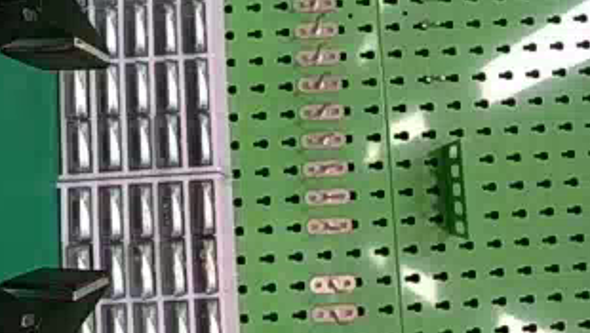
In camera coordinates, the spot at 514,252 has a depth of 71.9 cm.
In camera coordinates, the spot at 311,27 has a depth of 74.2 cm.
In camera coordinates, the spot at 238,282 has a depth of 70.3 cm.
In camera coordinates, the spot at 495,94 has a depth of 74.2 cm.
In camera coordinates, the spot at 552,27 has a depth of 75.5 cm.
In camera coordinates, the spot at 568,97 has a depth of 74.6 cm.
